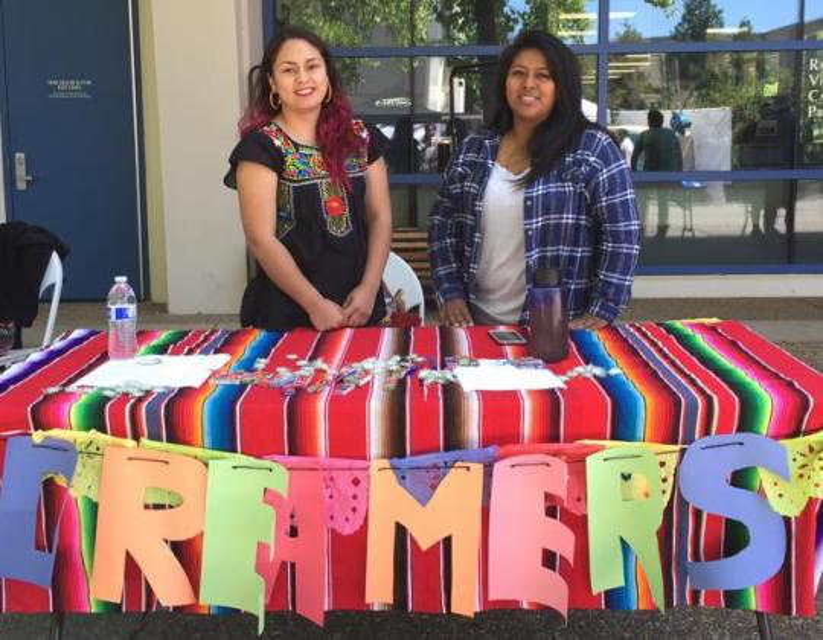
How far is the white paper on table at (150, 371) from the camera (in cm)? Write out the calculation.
Opposite edges: (71, 386), (230, 356)
Physical size ≈ 40.3 cm
Apparent size = √((230 − 71)² + (386 − 356)²) = 162 px
Focal length ≈ 1000 px
Depth = focal length × physical size / apparent size = 1000 × 40.3 / 162 = 248.8 cm
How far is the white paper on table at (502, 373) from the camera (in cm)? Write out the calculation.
Opposite edges: (454, 377), (560, 376)
Physical size ≈ 25.0 cm
Apparent size = √((560 − 454)² + (377 − 376)²) = 106 px
Depth = focal length × physical size / apparent size = 1000 × 25.0 / 106 = 235.8 cm
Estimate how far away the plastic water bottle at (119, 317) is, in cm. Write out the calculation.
Opposite edges: (122, 275), (122, 359)
Physical size ≈ 22.3 cm
Apparent size = 359 − 275 = 84 px
Depth = focal length × physical size / apparent size = 1000 × 22.3 / 84 = 265.5 cm
